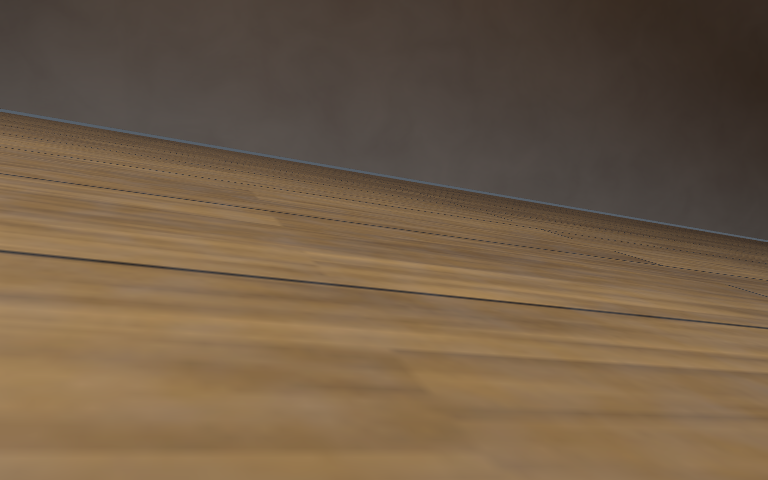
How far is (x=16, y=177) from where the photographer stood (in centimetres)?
67.0

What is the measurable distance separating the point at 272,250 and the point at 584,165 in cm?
427.5

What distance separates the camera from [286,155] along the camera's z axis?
3.71 m

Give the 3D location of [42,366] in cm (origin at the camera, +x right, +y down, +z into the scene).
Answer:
(-12.4, 4.6, 20.9)

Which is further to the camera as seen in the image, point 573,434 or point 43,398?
point 573,434

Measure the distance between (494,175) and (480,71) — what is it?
0.74m

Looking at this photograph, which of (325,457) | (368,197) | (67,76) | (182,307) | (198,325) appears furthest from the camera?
(67,76)

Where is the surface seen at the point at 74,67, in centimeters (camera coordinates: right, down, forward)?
(-174.5, -97.3, 325.6)

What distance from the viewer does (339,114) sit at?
376.6 cm

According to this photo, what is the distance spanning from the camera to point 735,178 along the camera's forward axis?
4904 mm

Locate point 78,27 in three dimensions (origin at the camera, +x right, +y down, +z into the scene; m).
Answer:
(-1.707, -1.187, 3.227)

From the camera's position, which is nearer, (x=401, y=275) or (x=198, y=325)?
(x=198, y=325)

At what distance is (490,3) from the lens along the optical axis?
12.940ft

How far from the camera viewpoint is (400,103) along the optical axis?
12.726 ft

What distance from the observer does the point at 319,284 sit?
41.2 cm

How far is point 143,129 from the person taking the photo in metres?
3.42

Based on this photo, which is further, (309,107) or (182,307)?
(309,107)

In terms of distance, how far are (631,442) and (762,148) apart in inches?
224.93

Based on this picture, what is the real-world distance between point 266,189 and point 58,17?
2841 mm

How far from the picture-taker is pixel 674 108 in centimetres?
457.6

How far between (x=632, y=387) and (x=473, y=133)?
3.90 metres

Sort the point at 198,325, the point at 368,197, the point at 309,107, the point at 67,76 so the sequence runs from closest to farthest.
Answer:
the point at 198,325
the point at 368,197
the point at 67,76
the point at 309,107

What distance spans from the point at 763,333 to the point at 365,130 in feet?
11.28
